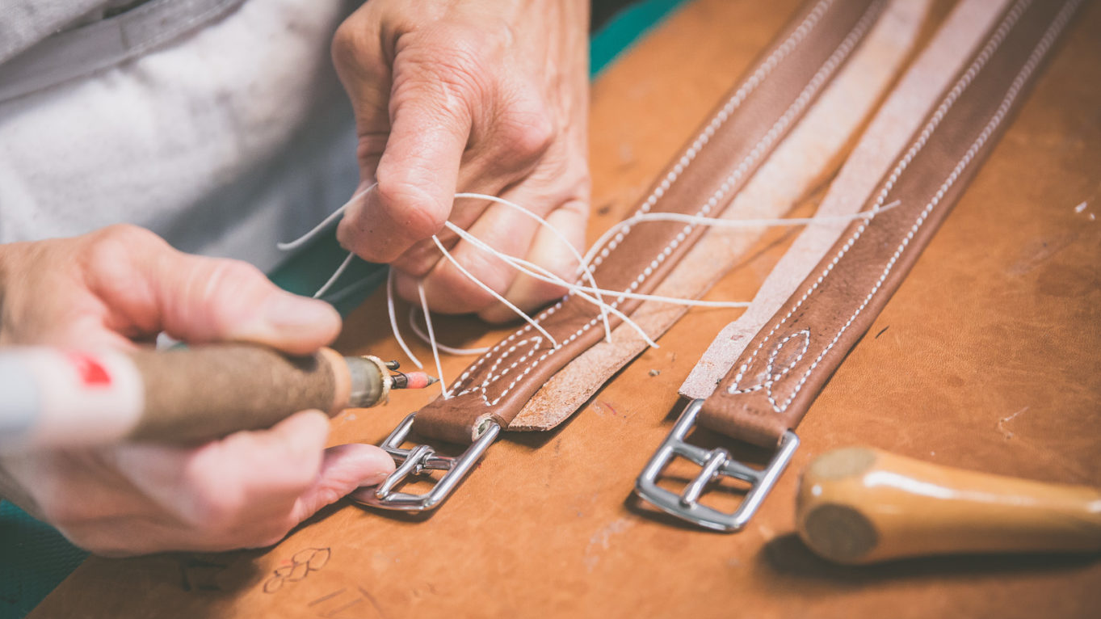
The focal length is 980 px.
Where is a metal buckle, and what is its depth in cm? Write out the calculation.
Pixel: (710, 475)
Endpoints: (638, 478), (782, 472)
Size in the image = √((782 − 638)² + (478 − 472)²) = 144 px
Real size ≈ 3.9 cm
Depth = focal length × real size / size in the image = 980 × 3.9 / 144 = 26.5 cm
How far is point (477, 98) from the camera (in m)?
0.34
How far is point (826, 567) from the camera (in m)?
0.24
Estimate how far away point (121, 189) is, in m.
0.39
